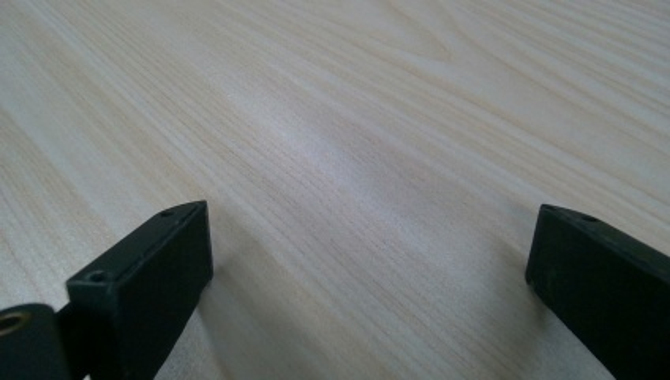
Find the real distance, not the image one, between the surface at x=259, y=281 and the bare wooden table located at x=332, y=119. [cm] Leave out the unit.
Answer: 6
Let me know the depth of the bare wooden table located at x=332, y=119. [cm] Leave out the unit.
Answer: 12
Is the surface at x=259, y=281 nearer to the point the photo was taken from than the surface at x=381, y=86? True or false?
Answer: True
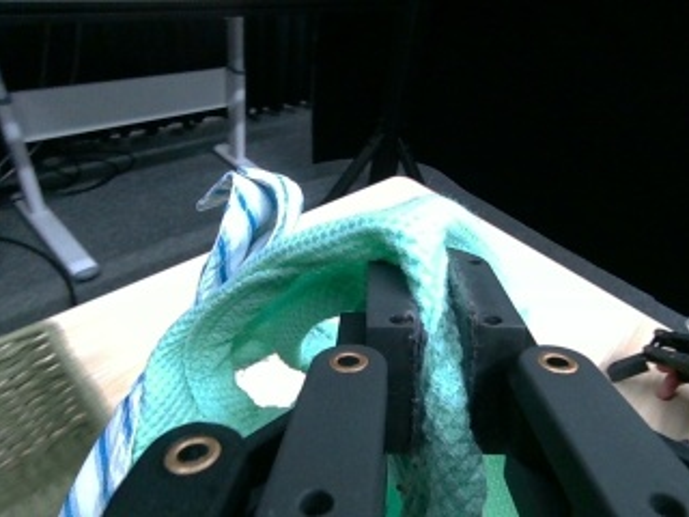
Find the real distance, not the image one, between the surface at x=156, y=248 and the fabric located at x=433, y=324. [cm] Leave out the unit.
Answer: 160
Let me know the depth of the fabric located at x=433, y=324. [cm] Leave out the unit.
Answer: 8
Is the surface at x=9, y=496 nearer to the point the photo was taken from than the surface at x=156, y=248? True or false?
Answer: True
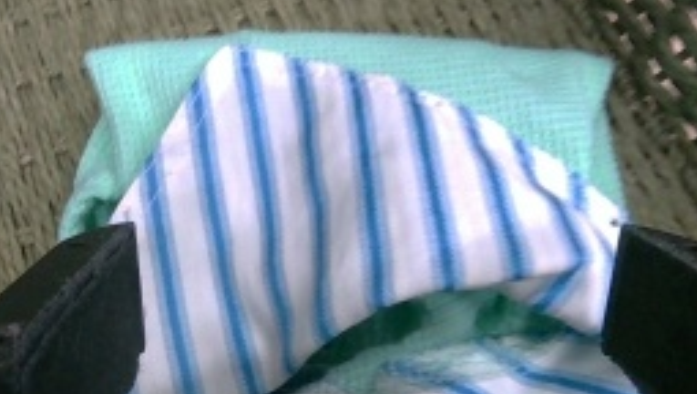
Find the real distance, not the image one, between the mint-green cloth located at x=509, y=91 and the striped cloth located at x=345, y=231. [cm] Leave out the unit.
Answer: 6
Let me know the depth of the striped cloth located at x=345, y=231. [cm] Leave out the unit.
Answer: 13
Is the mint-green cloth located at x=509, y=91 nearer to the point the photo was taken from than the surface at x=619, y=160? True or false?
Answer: True
